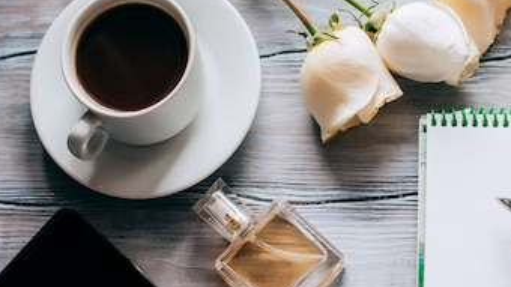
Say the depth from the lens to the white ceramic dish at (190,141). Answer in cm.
Depth: 78.5 cm.
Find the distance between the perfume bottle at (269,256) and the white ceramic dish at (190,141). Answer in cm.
roughly 8.5 cm
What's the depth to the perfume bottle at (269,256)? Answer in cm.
That's 80.1 cm.
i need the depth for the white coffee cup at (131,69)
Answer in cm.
76.2 cm.
